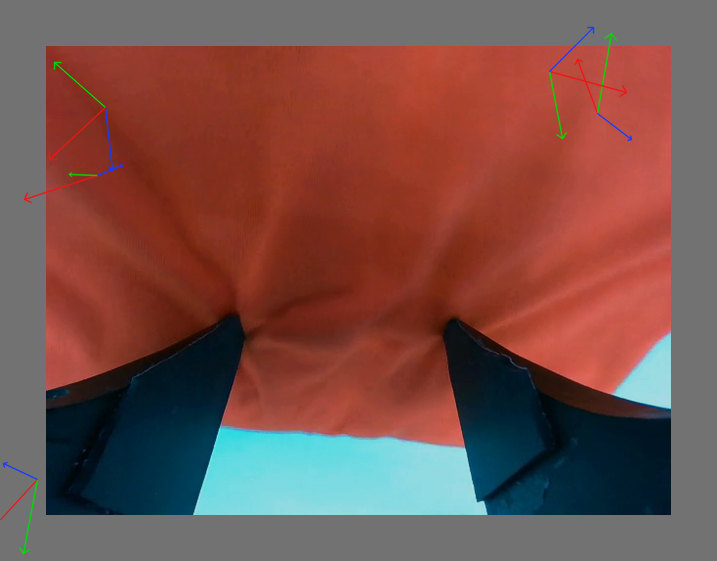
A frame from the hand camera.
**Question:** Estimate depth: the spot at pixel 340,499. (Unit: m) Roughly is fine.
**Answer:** 0.26

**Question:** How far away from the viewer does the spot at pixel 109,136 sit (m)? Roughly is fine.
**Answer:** 0.10

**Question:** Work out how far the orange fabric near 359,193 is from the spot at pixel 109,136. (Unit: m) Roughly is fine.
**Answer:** 0.07

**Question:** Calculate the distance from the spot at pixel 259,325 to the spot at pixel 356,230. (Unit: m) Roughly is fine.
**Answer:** 0.05

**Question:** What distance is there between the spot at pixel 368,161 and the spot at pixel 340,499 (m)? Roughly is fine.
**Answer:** 0.24

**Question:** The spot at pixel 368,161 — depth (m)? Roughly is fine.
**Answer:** 0.11

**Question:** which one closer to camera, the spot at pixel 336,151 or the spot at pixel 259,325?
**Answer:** spot at pixel 336,151

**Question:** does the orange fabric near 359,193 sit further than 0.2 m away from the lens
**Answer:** No

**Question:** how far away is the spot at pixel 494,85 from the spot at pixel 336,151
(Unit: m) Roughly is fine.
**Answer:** 0.05

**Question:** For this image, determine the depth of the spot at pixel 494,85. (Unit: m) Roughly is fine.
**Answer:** 0.10

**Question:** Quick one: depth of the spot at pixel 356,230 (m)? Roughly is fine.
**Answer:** 0.12

